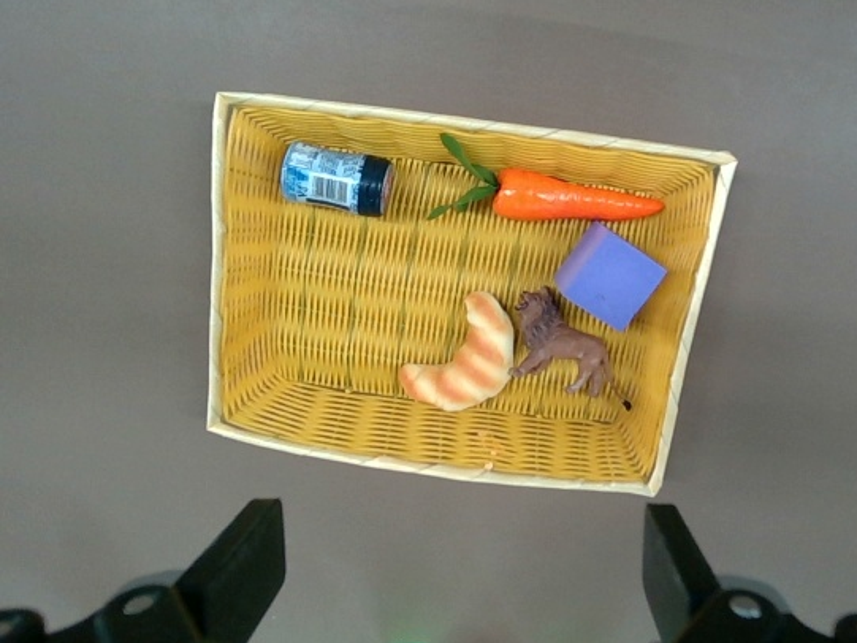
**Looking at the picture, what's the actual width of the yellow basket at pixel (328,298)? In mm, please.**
380 mm.

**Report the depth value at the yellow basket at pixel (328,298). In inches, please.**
21.4 in.

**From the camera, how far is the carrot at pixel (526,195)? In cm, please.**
48.8 cm.

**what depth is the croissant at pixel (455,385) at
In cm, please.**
52.6 cm.

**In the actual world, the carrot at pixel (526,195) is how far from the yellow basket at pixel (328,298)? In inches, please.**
7.9 in.

